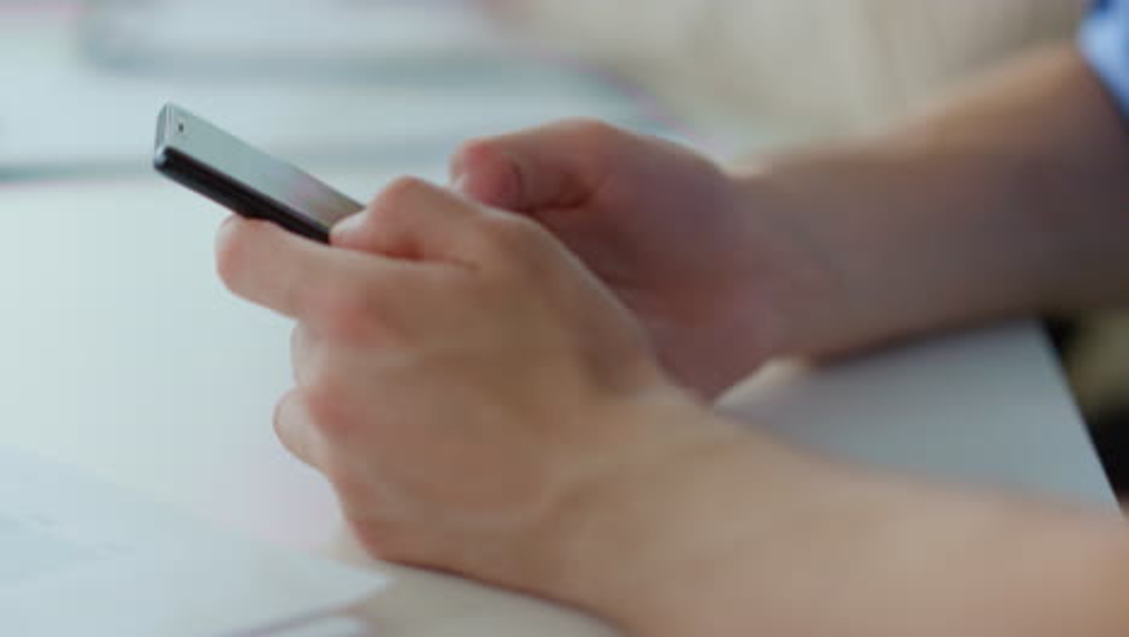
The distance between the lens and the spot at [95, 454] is 680 mm.
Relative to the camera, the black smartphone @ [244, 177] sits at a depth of 642 mm.
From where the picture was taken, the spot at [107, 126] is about 957 mm away.
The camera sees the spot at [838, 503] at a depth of 606 mm.
